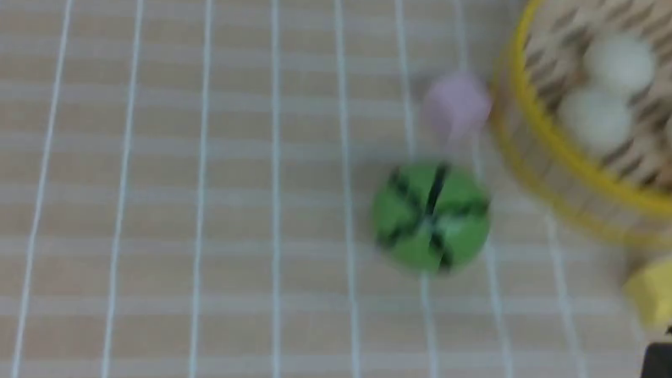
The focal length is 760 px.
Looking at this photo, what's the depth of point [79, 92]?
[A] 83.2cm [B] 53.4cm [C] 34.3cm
B
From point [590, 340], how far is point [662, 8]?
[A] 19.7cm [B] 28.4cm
B
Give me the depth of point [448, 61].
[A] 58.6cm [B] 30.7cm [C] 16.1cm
A
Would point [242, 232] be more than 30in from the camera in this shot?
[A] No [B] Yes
A
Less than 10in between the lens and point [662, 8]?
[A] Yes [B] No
B
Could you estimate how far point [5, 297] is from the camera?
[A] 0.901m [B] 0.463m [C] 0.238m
B
